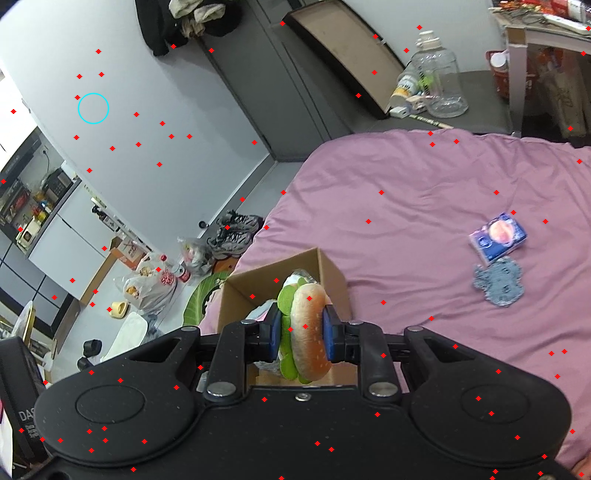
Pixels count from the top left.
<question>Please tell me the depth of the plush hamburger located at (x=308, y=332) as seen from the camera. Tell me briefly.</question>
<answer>The depth is 0.117 m.</answer>
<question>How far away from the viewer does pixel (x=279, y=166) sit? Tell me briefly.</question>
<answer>Pixel (x=279, y=166) sits about 1.734 m away.</answer>
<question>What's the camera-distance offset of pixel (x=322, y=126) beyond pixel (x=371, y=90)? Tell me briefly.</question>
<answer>That's about 0.665 m.</answer>
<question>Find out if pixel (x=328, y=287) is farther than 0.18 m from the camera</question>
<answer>Yep</answer>
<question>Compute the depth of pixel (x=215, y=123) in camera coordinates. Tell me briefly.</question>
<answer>About 1.419 m.</answer>
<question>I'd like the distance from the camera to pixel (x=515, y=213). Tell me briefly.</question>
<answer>Approximately 0.321 m.</answer>
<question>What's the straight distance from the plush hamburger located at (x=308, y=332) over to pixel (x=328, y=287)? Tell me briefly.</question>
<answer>That's roughly 0.197 m.</answer>
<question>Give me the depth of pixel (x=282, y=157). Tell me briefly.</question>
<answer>Depth: 1.746 m.</answer>
